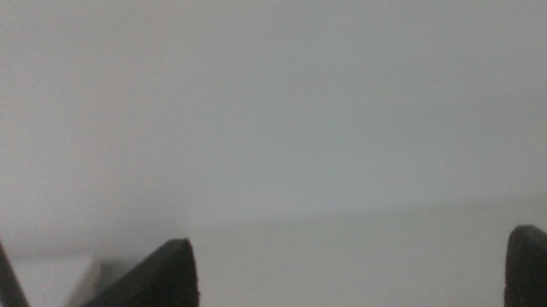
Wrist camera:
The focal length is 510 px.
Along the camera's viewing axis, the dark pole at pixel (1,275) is 41.7cm out.
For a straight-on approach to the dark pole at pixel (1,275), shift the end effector 27.7cm to the left and 18.6cm down.
